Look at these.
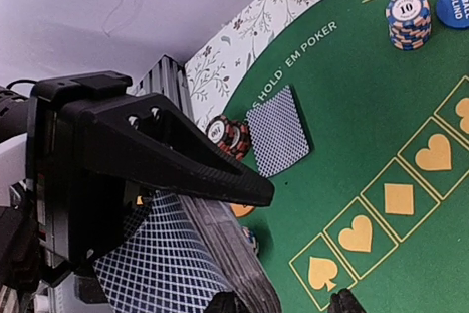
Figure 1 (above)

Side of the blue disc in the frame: right.
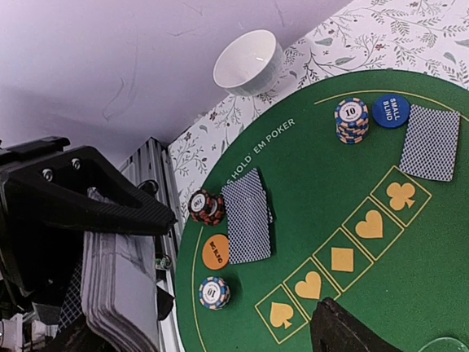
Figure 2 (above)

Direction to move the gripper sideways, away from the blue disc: left.
